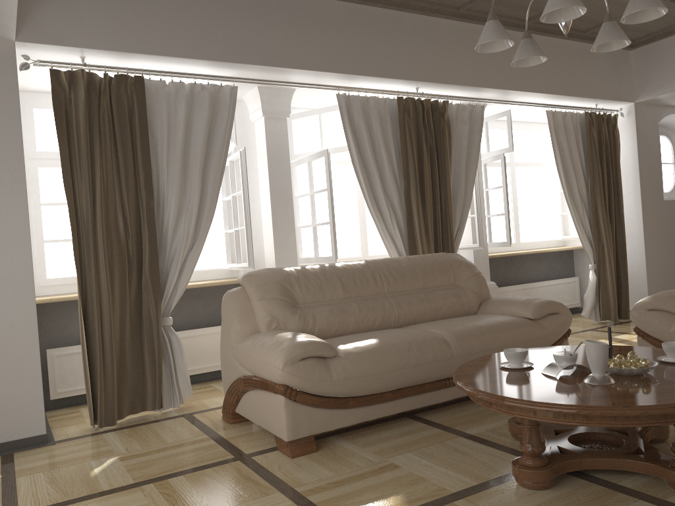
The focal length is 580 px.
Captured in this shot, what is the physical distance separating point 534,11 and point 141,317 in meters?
4.09

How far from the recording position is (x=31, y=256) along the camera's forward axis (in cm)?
333

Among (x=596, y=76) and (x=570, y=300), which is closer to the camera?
(x=596, y=76)

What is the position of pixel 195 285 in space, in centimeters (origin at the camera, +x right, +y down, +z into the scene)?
(-108, 25, 446)

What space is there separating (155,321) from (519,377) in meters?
2.33

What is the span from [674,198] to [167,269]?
6.04 metres

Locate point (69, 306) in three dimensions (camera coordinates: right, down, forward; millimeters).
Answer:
(-1942, 389, 4236)

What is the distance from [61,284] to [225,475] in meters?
2.39

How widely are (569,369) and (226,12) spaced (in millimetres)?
3123

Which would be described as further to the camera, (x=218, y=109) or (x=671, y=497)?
(x=218, y=109)

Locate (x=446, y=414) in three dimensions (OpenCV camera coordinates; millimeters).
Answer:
(620, 919, 3320)

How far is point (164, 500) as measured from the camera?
7.96 feet

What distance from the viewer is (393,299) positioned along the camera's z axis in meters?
3.79

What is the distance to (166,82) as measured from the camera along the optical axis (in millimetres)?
4296

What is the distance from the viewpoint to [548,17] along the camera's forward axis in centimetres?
228

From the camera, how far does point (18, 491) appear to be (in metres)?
2.65

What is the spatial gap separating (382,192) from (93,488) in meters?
3.00

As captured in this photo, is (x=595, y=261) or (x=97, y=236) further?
(x=595, y=261)

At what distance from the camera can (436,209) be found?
16.3 ft

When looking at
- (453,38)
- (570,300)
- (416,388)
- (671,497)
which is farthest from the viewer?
(570,300)

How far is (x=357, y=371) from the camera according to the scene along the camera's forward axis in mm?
2963

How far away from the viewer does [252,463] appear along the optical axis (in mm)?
2780

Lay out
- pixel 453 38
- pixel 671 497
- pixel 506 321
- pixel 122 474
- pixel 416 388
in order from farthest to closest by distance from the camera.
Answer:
pixel 453 38
pixel 506 321
pixel 416 388
pixel 122 474
pixel 671 497
